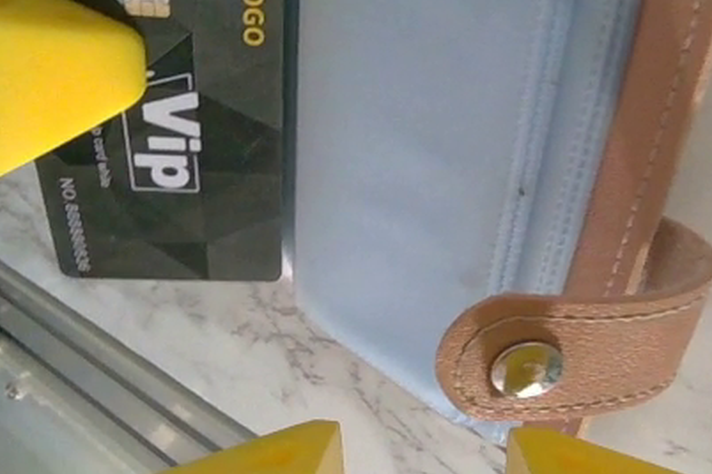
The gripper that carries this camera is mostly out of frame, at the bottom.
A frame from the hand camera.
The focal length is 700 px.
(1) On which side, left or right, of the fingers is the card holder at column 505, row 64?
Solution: It's right for the card holder at column 505, row 64.
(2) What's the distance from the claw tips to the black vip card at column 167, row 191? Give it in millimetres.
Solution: Something like 95 millimetres.
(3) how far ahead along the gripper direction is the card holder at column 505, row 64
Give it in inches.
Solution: Still 1.5 inches.
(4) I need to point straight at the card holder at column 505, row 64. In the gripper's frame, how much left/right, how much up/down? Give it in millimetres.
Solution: It's 12 millimetres to the right and 44 millimetres up.
